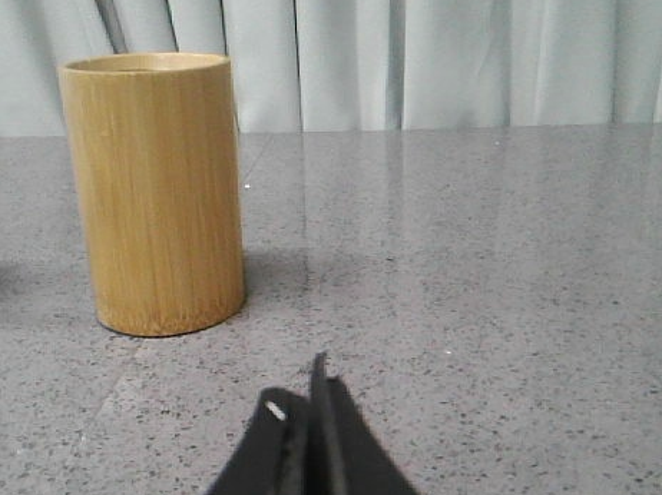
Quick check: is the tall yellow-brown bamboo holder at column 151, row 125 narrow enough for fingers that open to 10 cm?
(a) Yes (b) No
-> a
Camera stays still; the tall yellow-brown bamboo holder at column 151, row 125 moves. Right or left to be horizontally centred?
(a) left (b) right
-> b
